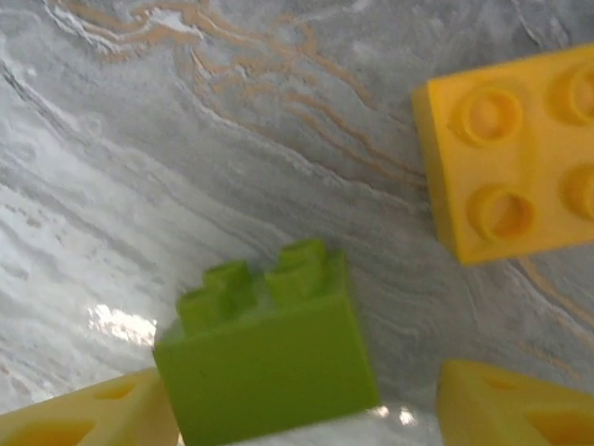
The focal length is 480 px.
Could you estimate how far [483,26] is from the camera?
9.2cm

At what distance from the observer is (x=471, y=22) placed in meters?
0.092

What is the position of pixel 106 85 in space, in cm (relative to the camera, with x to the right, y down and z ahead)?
(-4.0, -2.9, 10.0)

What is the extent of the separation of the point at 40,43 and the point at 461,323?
10.7cm

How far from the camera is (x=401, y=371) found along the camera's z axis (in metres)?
0.105

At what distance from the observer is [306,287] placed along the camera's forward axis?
75 millimetres

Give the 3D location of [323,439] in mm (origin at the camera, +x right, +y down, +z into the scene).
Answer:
(6, 49, 110)

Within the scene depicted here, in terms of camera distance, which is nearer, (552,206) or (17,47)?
(552,206)

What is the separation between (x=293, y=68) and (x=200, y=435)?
69mm

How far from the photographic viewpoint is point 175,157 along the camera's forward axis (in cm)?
10.1

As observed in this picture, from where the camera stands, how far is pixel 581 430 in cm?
7.1

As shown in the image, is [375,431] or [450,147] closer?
[450,147]

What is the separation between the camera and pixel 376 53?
0.309 ft

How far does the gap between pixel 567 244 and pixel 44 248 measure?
0.343 ft

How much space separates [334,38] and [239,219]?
4.2 centimetres

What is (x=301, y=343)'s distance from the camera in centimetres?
7.2

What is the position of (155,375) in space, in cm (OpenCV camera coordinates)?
(-2.5, 2.7, 8.6)

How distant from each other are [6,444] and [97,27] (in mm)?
77

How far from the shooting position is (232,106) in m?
0.098

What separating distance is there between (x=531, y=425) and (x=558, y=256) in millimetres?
42

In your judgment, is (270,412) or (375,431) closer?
(270,412)
